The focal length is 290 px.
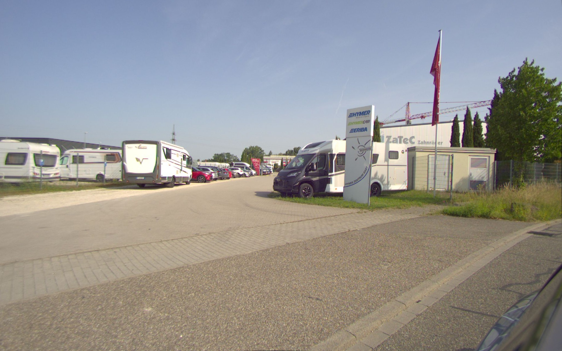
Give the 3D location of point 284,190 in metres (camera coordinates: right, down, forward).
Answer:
(0.32, 0.81, 13.17)

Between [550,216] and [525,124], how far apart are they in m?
3.46

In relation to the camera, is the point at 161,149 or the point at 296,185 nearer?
the point at 296,185

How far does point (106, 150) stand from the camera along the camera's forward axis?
76.4 feet

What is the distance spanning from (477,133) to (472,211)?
2650 centimetres

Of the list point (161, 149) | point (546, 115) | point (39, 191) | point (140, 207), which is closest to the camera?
point (140, 207)

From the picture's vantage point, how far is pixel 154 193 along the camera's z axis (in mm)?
14554

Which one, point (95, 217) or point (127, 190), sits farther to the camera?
point (127, 190)

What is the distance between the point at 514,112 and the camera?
11109mm

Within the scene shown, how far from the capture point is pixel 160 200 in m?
11.3

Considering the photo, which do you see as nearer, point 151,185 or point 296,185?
point 296,185

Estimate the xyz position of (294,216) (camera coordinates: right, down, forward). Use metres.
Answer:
(0.50, 1.20, 8.30)

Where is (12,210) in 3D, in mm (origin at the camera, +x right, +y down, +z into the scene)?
(-7710, 1071, 8463)

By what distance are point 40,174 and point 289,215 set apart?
14868 millimetres

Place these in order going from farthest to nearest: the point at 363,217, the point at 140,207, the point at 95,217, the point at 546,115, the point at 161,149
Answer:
1. the point at 161,149
2. the point at 546,115
3. the point at 140,207
4. the point at 363,217
5. the point at 95,217

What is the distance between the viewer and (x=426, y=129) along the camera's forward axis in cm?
4458

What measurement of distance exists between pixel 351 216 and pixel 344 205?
2.23m

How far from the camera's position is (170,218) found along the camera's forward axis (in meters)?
7.42

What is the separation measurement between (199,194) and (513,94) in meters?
13.6

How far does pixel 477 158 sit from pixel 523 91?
821 cm

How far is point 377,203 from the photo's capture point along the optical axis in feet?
37.2

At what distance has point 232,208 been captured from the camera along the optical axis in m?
9.53

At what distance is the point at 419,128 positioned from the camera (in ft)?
147
